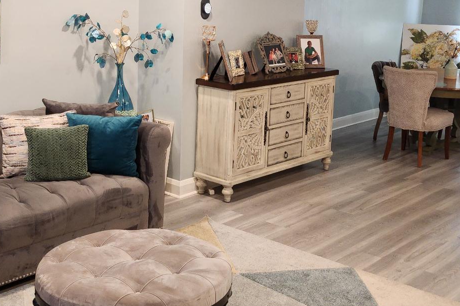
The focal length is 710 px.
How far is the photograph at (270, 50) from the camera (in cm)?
638.8
